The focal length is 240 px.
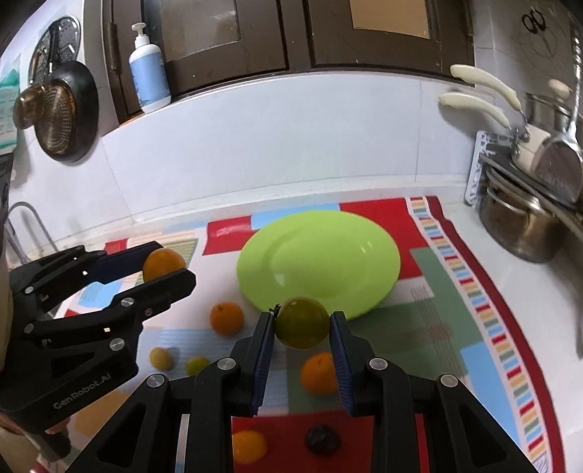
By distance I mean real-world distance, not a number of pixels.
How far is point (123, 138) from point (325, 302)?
44.2cm

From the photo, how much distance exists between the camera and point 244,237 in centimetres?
40.1

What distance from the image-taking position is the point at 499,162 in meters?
0.282

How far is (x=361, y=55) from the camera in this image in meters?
0.328

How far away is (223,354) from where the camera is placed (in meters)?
0.235

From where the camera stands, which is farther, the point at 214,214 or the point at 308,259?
the point at 214,214

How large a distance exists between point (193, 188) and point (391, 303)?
376 mm

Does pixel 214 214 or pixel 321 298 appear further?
pixel 214 214

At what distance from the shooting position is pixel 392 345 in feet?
0.709

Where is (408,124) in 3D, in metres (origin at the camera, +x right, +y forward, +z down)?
(0.196, 0.347, -0.197)

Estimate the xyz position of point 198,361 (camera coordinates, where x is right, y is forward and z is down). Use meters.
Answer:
(-0.096, 0.207, 0.124)

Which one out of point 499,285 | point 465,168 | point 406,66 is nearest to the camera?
point 499,285

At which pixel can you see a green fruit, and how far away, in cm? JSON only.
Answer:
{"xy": [301, 322], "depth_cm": 10.9}

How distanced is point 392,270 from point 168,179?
40.2 centimetres

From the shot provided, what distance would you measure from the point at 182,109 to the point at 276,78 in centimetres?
15.8

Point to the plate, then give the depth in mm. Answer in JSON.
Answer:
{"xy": [361, 282], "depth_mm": 283}

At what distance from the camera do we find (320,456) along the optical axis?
0.450 ft

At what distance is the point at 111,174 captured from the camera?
376 millimetres

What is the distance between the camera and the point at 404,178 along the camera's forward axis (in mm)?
408
